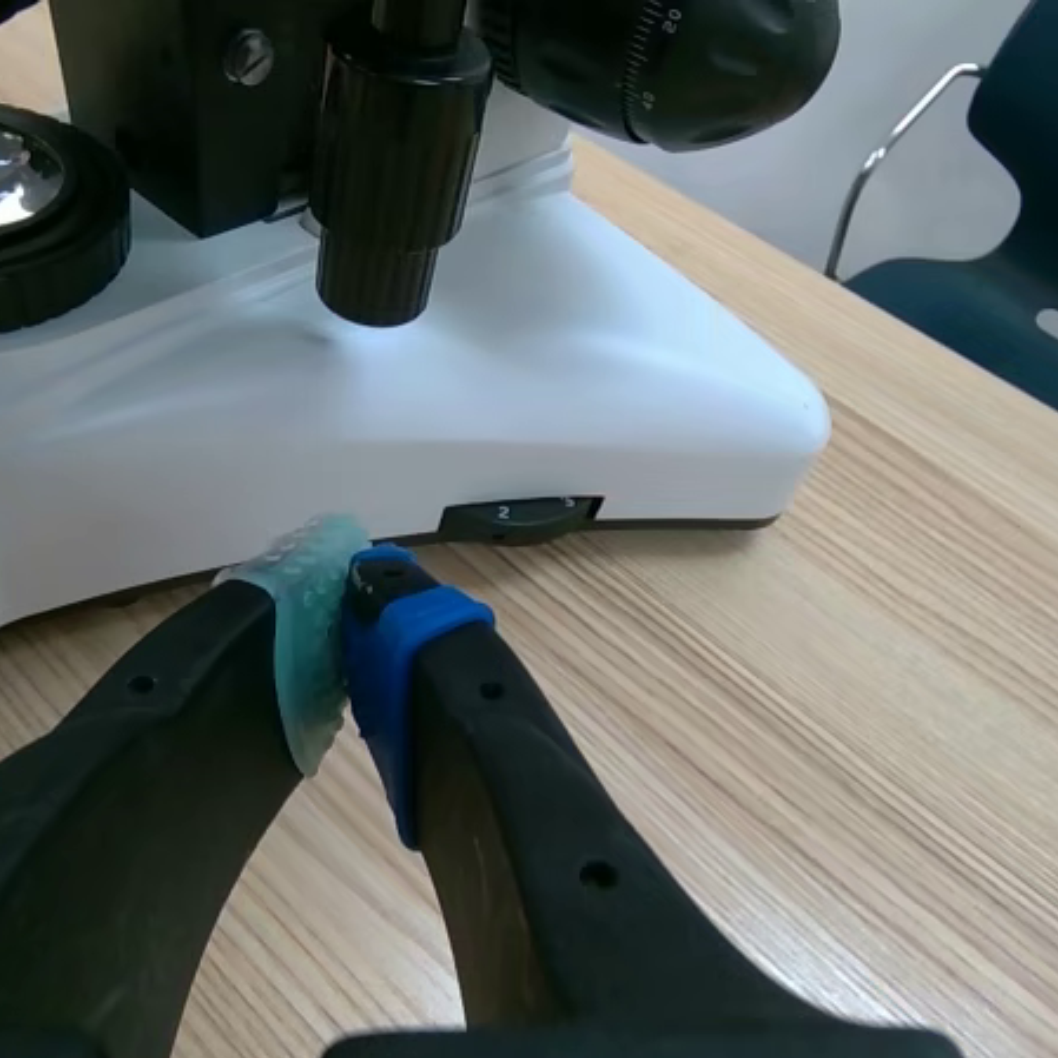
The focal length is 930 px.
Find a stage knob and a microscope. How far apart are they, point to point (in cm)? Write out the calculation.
Stage knob: pixel (382, 192), depth: about 14.7 cm
Microscope: pixel (653, 380), depth: about 22.7 cm
Gap across the image: about 6.4 cm
Depth gap = 22.7 - 14.7 = 8.0 cm
Distance = sqrt(gap across the image^2 + depth gap^2) = sqrt(6.4^2 + 8.0^2) = 10.2 cm
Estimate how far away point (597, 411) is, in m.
0.220
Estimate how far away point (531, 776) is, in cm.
7.7
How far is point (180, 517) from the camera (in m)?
0.192
